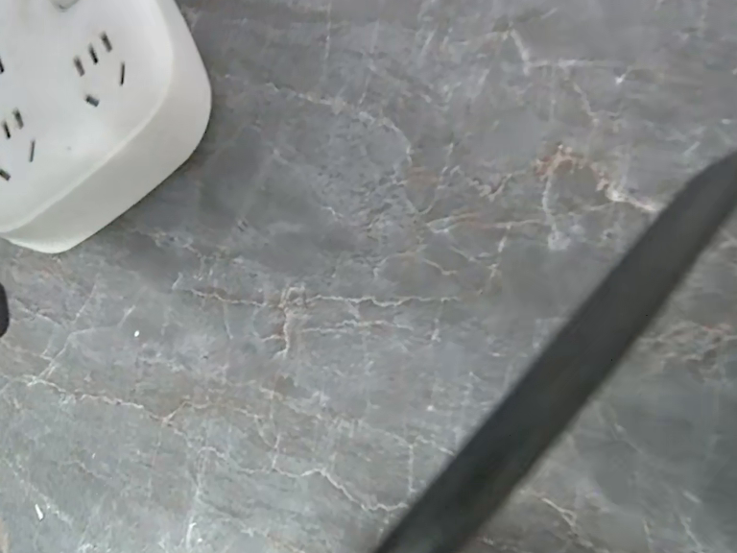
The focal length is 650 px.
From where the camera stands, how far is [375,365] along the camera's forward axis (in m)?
0.198

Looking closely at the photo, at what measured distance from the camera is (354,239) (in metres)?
0.209

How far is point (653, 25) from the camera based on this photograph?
0.199 m

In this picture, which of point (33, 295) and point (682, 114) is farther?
point (33, 295)

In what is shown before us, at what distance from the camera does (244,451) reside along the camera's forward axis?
0.203m

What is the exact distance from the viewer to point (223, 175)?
0.745 feet

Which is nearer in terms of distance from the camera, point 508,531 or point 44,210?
point 508,531

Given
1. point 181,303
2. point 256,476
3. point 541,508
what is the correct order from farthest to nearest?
point 181,303 > point 256,476 > point 541,508

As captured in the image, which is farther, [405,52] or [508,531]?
[405,52]

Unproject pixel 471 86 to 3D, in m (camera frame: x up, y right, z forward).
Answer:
(0.054, 0.030, 0.209)

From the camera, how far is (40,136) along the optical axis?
214 millimetres

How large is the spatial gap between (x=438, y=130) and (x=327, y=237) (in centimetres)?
4.6

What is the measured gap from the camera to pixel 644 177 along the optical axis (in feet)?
0.625

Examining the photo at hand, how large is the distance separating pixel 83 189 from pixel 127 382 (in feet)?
0.212

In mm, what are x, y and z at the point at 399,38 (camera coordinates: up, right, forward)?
(72, 8, 219)

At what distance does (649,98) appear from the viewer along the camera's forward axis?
195mm

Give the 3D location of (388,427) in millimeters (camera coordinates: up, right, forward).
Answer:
(-43, 4, 193)

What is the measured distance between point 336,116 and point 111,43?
80 mm

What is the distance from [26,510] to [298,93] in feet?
0.567

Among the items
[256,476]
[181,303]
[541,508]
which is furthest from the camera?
[181,303]

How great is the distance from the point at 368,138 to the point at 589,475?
0.115m

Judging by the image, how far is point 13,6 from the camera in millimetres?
231

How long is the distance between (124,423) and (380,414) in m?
0.093
